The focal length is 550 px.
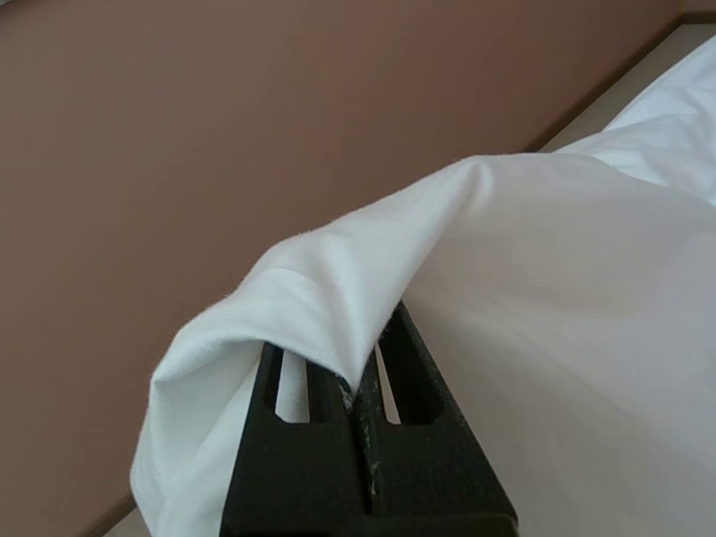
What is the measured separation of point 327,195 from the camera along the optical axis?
52.16 inches

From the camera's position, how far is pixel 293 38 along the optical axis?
1.147 m

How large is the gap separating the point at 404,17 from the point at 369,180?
38.4 centimetres

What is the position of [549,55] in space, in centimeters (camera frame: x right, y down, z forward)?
(54.8, -62.1, 167.8)

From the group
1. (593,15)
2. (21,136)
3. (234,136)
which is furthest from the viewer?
(593,15)

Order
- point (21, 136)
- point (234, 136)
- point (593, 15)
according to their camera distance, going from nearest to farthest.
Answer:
point (21, 136), point (234, 136), point (593, 15)

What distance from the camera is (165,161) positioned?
1047mm

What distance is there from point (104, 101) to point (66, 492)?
83.8cm

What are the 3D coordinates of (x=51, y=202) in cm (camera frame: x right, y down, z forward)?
(-55.8, -12.1, 93.7)

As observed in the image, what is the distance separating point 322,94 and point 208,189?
1.113ft

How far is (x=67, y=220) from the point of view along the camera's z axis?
0.961 metres

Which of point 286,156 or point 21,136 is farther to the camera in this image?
point 286,156

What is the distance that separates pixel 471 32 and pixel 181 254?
3.082 ft

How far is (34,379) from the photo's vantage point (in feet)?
3.308

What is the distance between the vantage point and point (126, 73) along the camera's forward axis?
954mm

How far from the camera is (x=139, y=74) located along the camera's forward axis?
97.0 centimetres

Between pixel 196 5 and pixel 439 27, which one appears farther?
pixel 439 27

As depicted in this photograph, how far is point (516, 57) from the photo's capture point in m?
1.595

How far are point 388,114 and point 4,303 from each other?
95.1cm

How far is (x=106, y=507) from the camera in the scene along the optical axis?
1.196 m

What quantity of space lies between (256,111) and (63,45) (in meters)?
0.390

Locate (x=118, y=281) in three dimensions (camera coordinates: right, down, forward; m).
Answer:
(-0.487, 0.027, 1.059)

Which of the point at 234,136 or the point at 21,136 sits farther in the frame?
the point at 234,136
